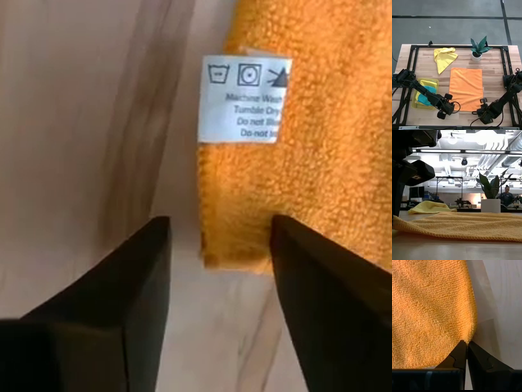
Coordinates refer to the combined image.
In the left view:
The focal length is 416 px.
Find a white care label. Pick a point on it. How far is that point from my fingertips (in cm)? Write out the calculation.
Where the fingertips would meet: at (226, 233), depth ≈ 10.9 cm
White care label: at (243, 98), depth ≈ 9.9 cm
Forward = object depth - fingertip depth = 9.9 - 10.9 = -1.0 cm
Right of the fingertips ≈ 0.3 cm
Down from the fingertips ≈ -3.4 cm
Straight-line distance = √(forward² + right² + down²) = √((-1.0)² + 0.3² + (-3.4)²) = 3.6 cm
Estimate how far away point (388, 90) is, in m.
0.10
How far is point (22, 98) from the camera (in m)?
0.10
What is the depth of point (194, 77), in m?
0.10
